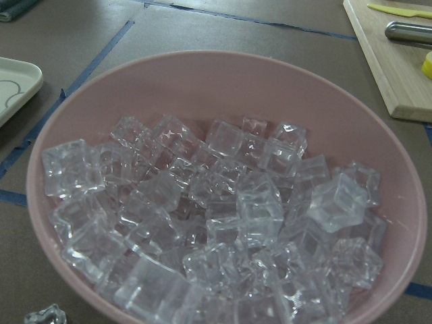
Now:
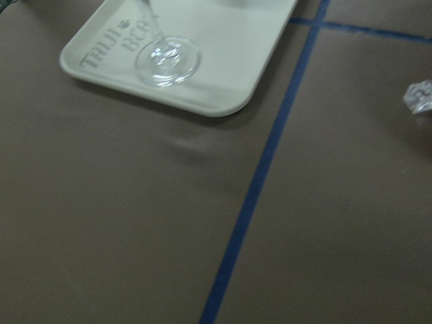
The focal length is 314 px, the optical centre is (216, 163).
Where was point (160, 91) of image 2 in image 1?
out of view
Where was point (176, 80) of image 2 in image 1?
out of view
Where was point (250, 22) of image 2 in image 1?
out of view
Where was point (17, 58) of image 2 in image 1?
out of view
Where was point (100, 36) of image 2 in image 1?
out of view
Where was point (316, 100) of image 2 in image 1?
out of view
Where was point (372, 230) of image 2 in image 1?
out of view
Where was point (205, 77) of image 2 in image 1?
out of view
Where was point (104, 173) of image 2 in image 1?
out of view
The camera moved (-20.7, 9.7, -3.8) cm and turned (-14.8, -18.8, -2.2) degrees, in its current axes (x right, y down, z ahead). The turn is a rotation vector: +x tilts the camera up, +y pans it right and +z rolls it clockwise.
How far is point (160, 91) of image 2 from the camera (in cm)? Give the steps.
Match in image 1: out of view, so can't triangulate
Depth ~ 31.7 cm
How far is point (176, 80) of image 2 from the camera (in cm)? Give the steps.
Match in image 1: out of view, so can't triangulate
Depth ~ 31.9 cm
